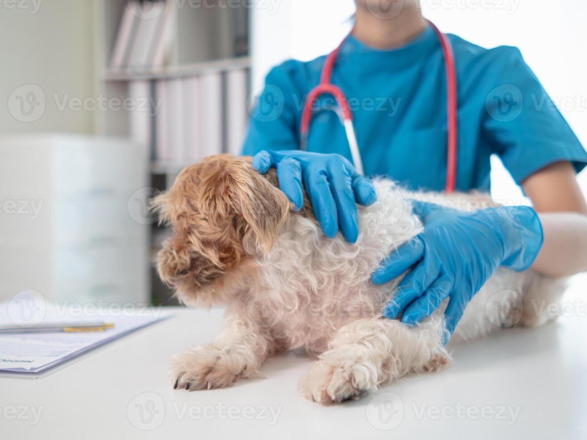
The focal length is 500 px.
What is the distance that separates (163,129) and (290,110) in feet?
5.82

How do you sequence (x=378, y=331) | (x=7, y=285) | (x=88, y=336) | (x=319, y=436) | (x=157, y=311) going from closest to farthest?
(x=319, y=436)
(x=378, y=331)
(x=88, y=336)
(x=157, y=311)
(x=7, y=285)

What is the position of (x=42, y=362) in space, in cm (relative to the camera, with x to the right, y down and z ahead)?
(-43, 24, 85)

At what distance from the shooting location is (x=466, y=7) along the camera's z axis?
7.69 feet

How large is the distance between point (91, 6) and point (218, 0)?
90cm

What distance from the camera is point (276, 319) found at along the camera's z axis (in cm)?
92

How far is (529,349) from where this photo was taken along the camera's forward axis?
3.12ft

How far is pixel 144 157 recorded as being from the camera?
3164mm

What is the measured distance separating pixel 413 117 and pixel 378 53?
0.23 metres

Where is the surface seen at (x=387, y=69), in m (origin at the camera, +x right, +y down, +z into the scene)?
(0.29, -0.47, 1.53)

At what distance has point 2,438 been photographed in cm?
61

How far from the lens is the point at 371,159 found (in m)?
1.51

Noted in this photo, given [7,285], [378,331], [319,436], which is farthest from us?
[7,285]

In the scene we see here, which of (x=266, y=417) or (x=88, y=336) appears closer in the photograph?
(x=266, y=417)

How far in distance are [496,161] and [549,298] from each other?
5.10 ft

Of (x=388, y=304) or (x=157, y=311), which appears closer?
(x=388, y=304)

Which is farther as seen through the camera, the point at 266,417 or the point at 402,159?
the point at 402,159

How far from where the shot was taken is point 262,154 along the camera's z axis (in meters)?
0.86

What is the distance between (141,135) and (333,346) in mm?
2744

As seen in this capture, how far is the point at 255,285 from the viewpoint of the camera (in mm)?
902

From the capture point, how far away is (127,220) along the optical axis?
3.07 meters

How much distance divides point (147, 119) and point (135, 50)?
435mm

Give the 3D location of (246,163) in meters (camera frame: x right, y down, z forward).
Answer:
(-0.08, -0.09, 0.83)
